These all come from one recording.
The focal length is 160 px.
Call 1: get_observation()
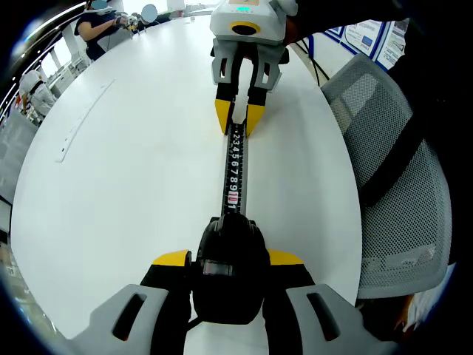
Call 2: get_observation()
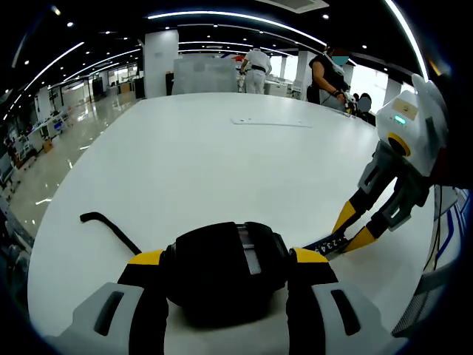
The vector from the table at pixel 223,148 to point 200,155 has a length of 5.4 cm.
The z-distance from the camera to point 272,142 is 37.3 cm.
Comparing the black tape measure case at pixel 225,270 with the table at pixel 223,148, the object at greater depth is the table.
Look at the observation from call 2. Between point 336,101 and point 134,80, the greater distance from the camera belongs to point 134,80.
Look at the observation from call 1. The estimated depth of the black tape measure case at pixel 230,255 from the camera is 8.1 cm.
